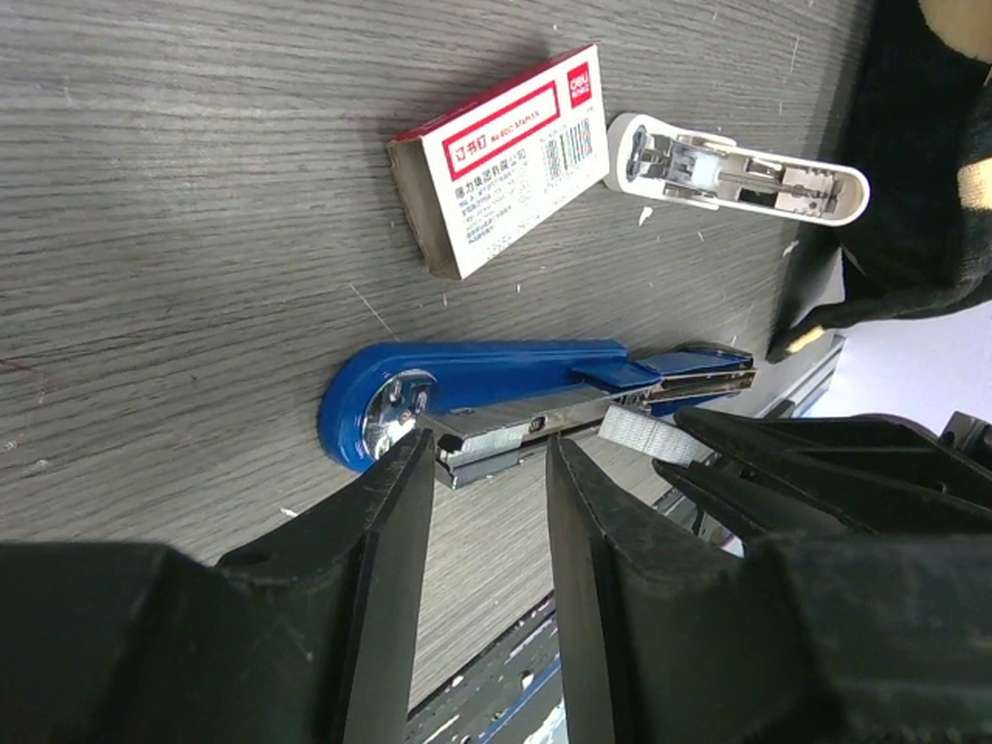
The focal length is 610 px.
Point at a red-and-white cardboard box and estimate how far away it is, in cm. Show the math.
Position in the image: (498, 163)
Endpoints: (480, 94), (543, 219)
Size in pixels = √((543 - 480)² + (219 - 94)²) = 140 px
Real size ≈ 3.8 cm
Depth = focal length × real size / size in pixels = 610 × 3.8 / 140 = 16.6 cm
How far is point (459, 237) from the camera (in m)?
0.151
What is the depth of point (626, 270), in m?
0.259
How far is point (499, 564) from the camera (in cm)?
26.3
